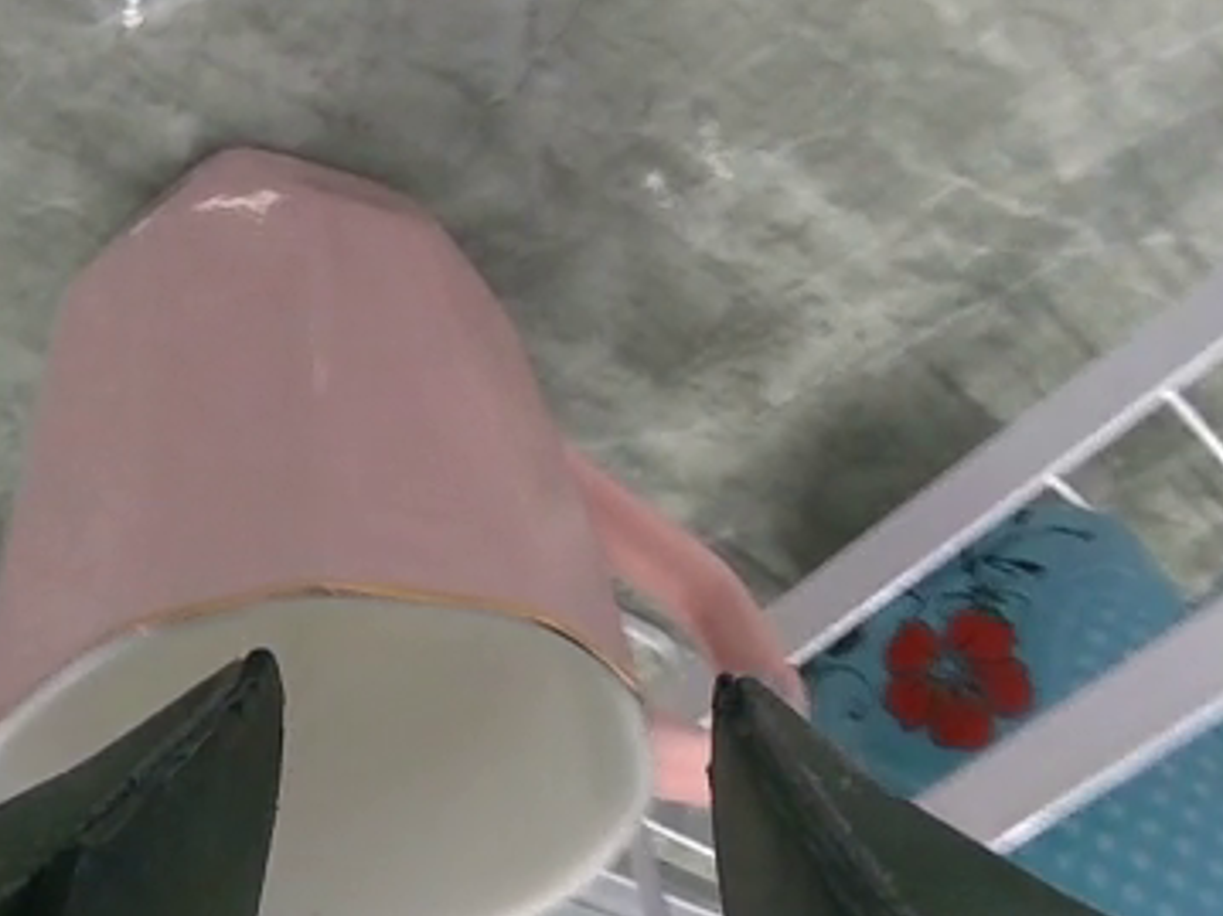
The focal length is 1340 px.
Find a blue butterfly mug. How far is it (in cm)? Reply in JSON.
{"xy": [1200, 849], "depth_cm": 20.7}
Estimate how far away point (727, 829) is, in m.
0.139
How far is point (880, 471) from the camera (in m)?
0.304
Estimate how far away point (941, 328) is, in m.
0.277
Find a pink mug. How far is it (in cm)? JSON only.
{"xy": [298, 451], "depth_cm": 15.4}
